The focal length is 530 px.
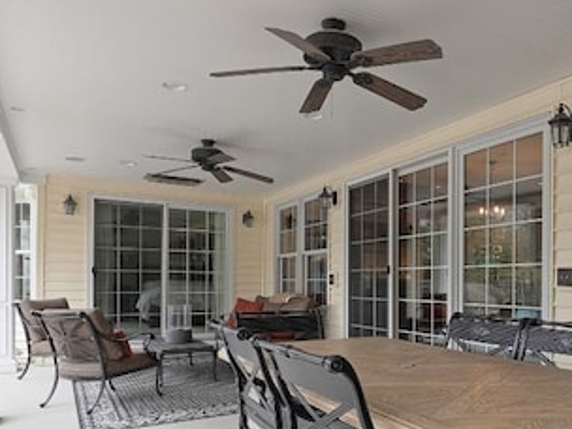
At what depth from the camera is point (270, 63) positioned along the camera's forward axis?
3941 mm

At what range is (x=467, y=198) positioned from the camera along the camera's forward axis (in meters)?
4.77

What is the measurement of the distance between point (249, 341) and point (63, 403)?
409 cm

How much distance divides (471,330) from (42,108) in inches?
170

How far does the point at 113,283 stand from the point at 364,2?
7.13 m

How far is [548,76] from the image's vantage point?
3742 millimetres

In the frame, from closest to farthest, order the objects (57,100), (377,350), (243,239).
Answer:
(377,350) → (57,100) → (243,239)

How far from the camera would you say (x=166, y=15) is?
3.40m

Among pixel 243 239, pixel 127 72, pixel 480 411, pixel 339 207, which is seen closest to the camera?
pixel 480 411

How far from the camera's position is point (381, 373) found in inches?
82.5

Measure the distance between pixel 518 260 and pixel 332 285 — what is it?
3.33 metres

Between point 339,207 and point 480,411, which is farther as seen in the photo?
point 339,207

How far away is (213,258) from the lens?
9662mm

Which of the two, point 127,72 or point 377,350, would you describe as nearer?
point 377,350

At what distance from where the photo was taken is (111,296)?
8.98 meters

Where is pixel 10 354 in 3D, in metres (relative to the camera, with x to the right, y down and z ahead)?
(-3.46, 1.88, 7.54)

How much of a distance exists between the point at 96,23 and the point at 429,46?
2.01m

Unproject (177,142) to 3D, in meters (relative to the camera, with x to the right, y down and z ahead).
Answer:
(-1.11, -0.75, 6.38)

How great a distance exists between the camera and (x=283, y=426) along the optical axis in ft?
6.44

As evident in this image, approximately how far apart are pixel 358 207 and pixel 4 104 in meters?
3.67

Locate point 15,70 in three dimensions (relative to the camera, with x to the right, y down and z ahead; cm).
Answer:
(-186, -99, 450)

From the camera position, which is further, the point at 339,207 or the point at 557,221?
the point at 339,207

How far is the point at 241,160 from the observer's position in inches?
277
